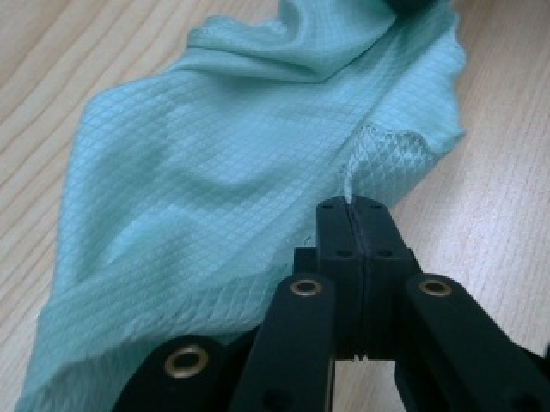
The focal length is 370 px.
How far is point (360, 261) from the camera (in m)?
0.078
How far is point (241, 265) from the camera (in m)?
0.100
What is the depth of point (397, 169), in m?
0.108
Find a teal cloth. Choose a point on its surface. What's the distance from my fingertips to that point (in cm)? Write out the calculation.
Where the fingertips would meet: at (343, 231), depth ≈ 11.4 cm
Teal cloth: at (299, 112), depth ≈ 12.6 cm
Forward = object depth - fingertip depth = 12.6 - 11.4 = 1.2 cm
Right of the fingertips ≈ -1.3 cm
Down from the fingertips ≈ -3.9 cm
Straight-line distance = √(forward² + right² + down²) = √(1.2² + (-1.3)² + (-3.9)²) = 4.3 cm
